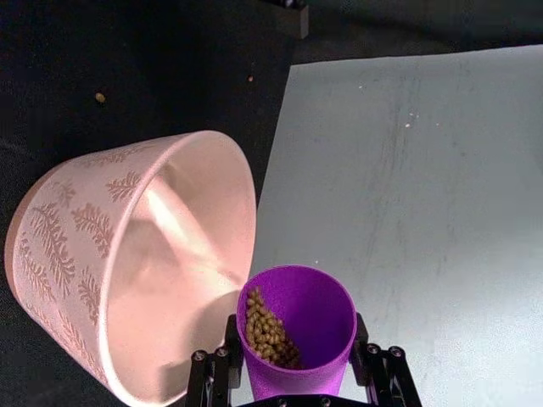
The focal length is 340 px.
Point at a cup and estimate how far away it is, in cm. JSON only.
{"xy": [131, 241], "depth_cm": 21.2}
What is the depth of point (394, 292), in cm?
64.8
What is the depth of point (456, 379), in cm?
58.7
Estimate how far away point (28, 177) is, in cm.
15.8
